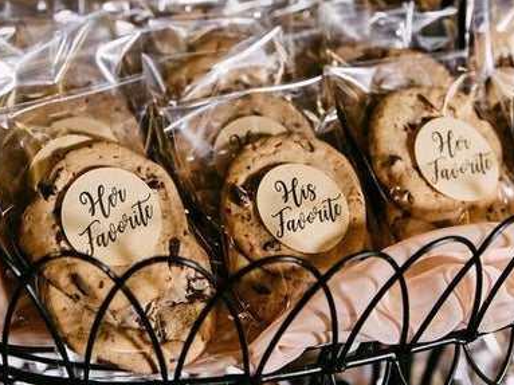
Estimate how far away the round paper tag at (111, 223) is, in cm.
57.6
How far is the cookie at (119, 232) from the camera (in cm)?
57.7
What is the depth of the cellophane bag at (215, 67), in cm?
75.1
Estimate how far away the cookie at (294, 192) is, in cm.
62.1
